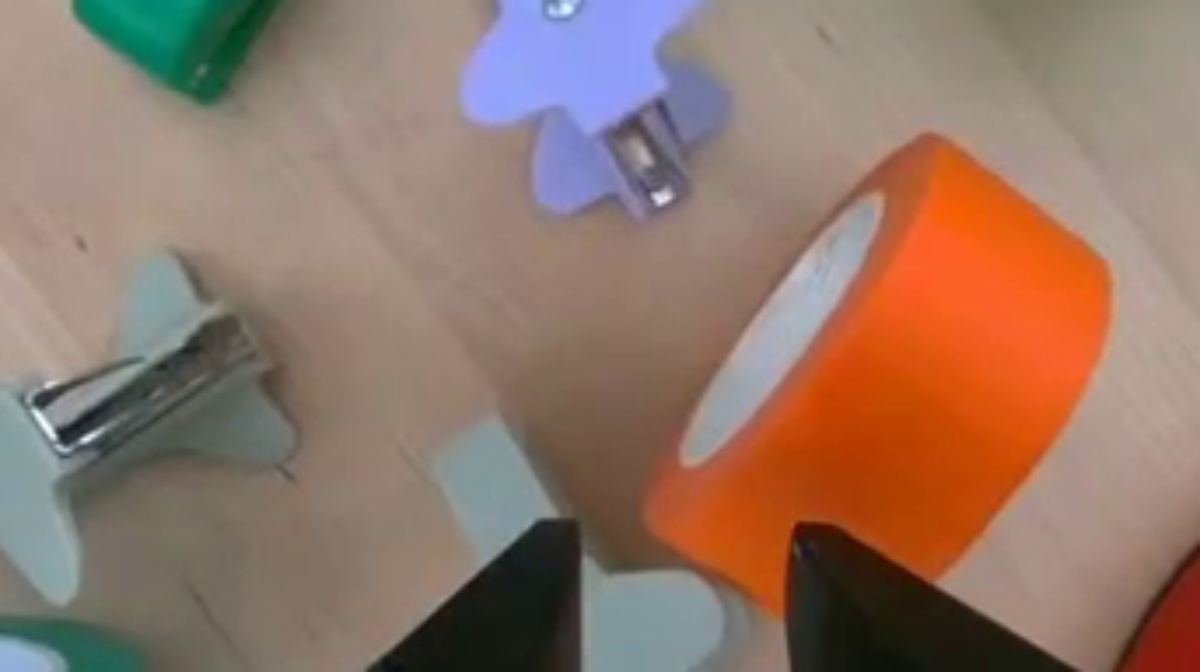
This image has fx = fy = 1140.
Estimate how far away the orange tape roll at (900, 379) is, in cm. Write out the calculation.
True size ≈ 5.4 cm
Edges: (746, 589), (1034, 206)
Size in the image = √((1034 − 746)² + (589 − 206)²) = 479 px
Depth = focal length × true size ÷ size in the image = 1140 × 5.4 ÷ 479 = 12.9 cm
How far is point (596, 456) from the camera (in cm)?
17.7
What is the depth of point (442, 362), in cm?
17.5
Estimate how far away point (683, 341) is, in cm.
17.5
